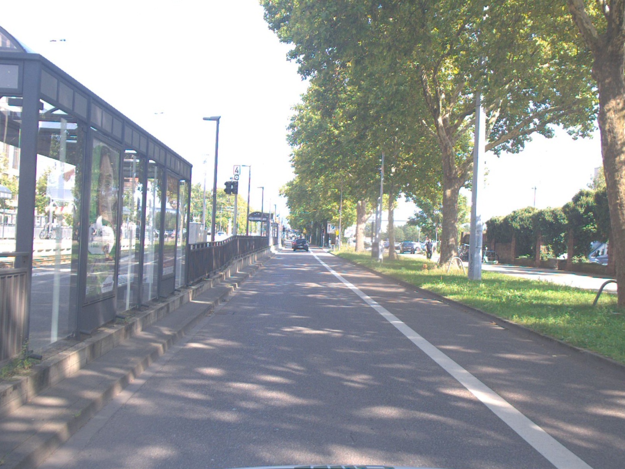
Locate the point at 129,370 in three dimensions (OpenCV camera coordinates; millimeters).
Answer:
(-1864, 1325, 6444)

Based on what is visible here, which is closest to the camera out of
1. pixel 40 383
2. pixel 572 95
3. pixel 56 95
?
pixel 40 383

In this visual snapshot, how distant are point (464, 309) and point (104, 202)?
8409mm

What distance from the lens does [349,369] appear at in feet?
23.1

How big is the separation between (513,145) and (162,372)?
1352 inches

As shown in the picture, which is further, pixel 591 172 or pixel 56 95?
pixel 591 172

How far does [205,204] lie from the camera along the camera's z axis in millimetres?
16395

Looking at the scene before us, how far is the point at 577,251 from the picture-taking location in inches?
1407

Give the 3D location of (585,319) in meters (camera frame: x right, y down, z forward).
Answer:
(4.77, 1.42, 11.04)

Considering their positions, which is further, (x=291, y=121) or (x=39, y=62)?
(x=291, y=121)

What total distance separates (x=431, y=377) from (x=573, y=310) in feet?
22.3

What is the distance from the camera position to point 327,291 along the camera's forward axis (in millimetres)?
17441

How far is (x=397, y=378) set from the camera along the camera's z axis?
22.4 ft

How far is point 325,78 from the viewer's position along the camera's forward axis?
1336cm

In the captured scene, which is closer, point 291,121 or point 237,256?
point 237,256

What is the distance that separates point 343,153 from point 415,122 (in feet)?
47.9

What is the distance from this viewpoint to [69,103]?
621 cm

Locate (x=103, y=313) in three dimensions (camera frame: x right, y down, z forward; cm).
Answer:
(-252, 91, 759)

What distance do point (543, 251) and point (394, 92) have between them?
20.2 metres

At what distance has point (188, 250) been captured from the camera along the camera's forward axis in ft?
44.9

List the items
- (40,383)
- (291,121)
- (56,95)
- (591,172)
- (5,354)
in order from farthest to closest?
(591,172) → (291,121) → (56,95) → (40,383) → (5,354)

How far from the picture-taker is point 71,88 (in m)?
6.27

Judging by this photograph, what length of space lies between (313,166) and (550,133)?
1607cm
